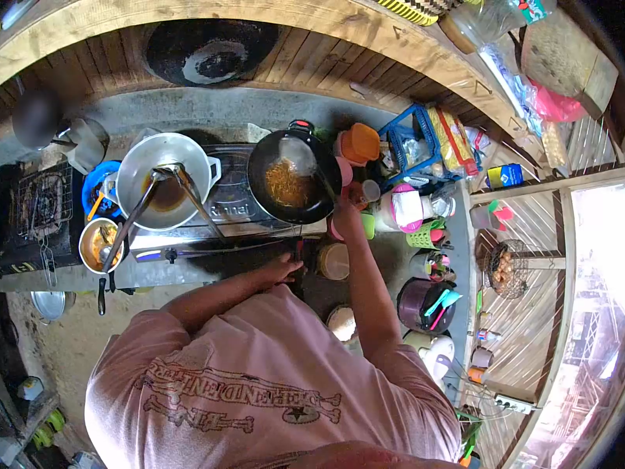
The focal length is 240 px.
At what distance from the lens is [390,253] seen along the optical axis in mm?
1175

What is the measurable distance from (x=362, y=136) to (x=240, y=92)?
496mm

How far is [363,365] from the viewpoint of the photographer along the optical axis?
0.995ft

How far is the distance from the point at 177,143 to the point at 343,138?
2.114 feet

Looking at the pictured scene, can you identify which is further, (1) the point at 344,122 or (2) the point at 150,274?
(1) the point at 344,122

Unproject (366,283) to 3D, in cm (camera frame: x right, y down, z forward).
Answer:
(12.2, 10.8, 52.3)

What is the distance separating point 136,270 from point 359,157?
98.2 centimetres

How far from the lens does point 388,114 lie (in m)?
0.886

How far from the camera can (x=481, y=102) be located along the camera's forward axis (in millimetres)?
296

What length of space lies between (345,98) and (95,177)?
0.997 meters

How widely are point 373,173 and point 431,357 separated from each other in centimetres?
93.8

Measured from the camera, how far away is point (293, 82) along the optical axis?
661 mm

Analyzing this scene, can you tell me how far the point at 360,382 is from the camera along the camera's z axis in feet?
0.852

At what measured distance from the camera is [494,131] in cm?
80.3

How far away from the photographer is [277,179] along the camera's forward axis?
0.792 meters

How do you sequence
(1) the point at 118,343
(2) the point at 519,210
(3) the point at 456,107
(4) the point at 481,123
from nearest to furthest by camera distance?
(1) the point at 118,343 → (3) the point at 456,107 → (2) the point at 519,210 → (4) the point at 481,123

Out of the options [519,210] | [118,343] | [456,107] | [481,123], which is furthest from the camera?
[481,123]

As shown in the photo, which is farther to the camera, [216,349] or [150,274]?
[150,274]

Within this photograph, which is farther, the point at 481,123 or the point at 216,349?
the point at 481,123

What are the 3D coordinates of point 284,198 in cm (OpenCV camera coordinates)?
(-9.6, -12.4, 81.1)

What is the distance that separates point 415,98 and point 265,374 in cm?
96.6

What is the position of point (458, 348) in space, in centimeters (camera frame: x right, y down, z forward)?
(82.3, 61.3, 104.0)

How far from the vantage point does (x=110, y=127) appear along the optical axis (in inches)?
23.29
